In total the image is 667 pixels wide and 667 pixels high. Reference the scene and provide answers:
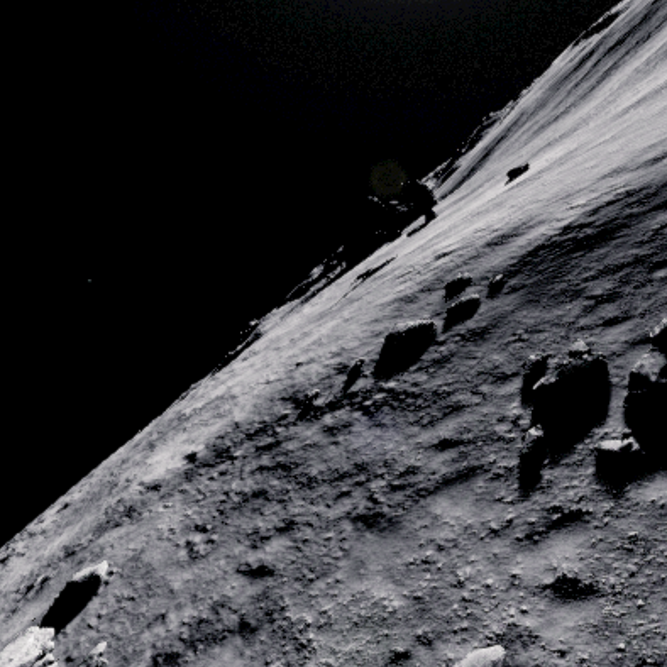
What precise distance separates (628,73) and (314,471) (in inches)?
2250

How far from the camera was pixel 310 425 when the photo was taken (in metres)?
15.3

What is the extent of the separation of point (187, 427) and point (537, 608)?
20899 millimetres

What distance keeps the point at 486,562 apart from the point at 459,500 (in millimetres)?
1457

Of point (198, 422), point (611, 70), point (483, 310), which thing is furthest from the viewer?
point (611, 70)

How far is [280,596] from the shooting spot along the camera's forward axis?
9732mm

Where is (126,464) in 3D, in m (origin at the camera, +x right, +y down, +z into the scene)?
(-9.83, 6.19, 27.89)

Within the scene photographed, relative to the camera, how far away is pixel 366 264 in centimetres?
5465

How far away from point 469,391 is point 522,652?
592 cm

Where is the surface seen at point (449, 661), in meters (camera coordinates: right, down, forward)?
(1.43, 3.89, 6.74)

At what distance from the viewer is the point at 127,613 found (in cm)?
1223

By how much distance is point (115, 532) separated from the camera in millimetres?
17149

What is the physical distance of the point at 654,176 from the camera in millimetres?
14815

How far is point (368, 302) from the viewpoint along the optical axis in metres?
23.4

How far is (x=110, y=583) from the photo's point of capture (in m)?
13.9

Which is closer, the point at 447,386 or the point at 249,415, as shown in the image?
the point at 447,386

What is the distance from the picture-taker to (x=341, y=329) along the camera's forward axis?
22233 millimetres

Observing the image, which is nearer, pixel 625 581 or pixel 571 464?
pixel 625 581

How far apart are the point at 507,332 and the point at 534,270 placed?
302cm

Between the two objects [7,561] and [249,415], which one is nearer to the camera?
[249,415]

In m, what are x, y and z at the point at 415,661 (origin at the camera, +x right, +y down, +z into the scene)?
(1.06, 4.03, 7.04)

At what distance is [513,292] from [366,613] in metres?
9.23

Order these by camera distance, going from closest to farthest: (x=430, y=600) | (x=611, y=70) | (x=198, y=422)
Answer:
(x=430, y=600)
(x=198, y=422)
(x=611, y=70)
